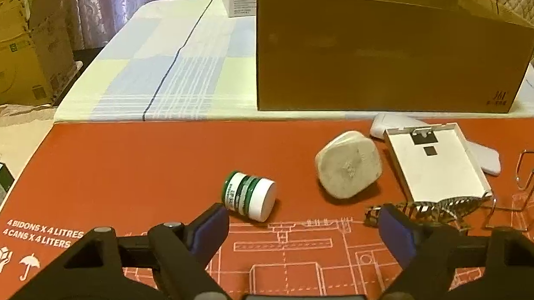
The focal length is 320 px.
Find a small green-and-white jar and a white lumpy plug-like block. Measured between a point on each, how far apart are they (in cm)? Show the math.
Small green-and-white jar: pixel (249, 195), depth ≈ 21.6 cm
White lumpy plug-like block: pixel (348, 167), depth ≈ 24.2 cm
Difference in the image plane ≈ 7.3 cm
Depth difference = 24.2 - 21.6 = 2.6 cm
Straight-line distance = sqrt(difference in the image plane^2 + depth difference^2) = sqrt(7.3^2 + 2.6^2) = 7.7 cm
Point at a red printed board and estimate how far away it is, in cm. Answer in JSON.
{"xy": [141, 167], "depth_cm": 26.2}
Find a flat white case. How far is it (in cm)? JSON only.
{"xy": [437, 165], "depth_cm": 27.7}
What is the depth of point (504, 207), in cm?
25.1
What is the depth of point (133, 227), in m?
0.212
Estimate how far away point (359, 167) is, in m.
0.243
